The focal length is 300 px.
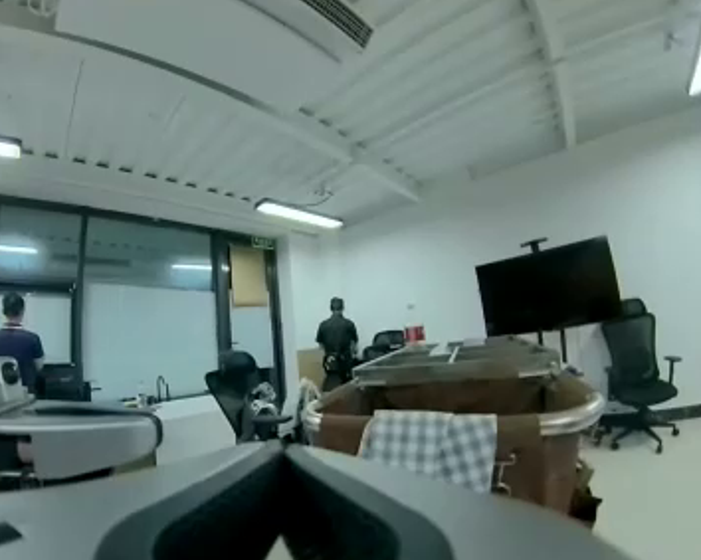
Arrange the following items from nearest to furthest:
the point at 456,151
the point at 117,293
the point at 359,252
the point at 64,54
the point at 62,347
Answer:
the point at 64,54, the point at 62,347, the point at 117,293, the point at 456,151, the point at 359,252

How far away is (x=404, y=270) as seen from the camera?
3.909m

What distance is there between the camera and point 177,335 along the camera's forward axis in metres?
2.967

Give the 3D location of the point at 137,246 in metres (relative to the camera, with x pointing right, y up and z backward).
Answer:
(-2.362, 0.402, -2.801)

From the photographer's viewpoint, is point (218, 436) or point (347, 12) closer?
point (347, 12)

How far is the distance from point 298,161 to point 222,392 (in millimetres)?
2355

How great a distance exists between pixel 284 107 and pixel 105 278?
2491mm

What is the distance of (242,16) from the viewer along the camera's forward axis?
3.509 ft

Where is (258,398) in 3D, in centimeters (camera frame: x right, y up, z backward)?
(-55.5, -75.0, -172.4)

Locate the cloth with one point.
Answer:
(432, 446)

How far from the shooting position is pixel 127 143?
202.3 centimetres

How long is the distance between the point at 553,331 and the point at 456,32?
8.140ft

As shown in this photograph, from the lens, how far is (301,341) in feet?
12.904

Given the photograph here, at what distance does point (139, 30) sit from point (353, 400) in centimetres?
176.0

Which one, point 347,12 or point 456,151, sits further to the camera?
point 456,151

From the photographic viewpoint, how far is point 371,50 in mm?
1758

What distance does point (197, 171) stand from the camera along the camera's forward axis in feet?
8.963

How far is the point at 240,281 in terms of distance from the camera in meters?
3.746
